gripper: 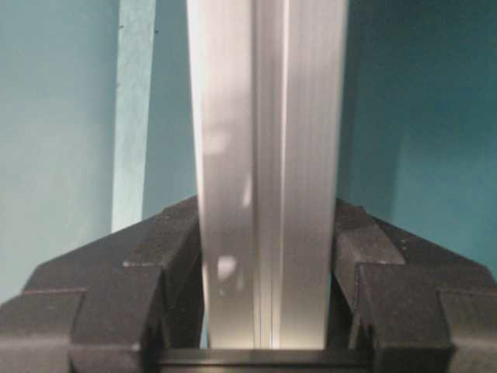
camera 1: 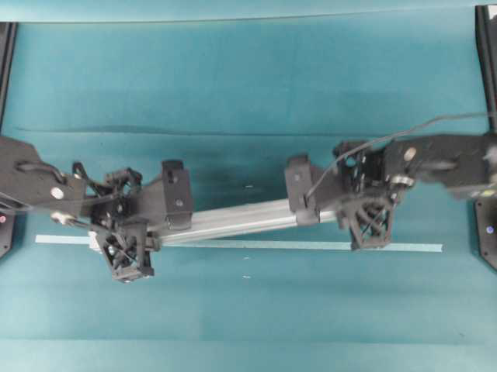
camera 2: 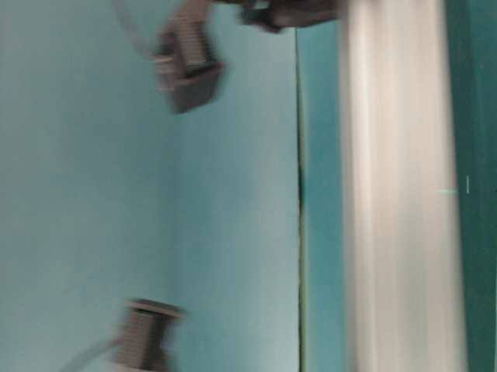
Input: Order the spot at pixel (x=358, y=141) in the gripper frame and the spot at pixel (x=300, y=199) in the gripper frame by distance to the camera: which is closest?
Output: spot at pixel (x=300, y=199) in the gripper frame
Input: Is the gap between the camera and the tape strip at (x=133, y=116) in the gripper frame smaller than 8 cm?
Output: nope
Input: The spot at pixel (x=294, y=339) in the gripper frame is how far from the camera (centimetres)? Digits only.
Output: 12.5
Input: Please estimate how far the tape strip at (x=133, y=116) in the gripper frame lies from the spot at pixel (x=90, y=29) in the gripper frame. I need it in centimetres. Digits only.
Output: 3.3
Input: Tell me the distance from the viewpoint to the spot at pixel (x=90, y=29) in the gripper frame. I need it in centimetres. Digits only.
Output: 17.3
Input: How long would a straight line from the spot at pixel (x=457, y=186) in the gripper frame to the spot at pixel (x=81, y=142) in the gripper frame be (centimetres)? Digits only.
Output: 15.0
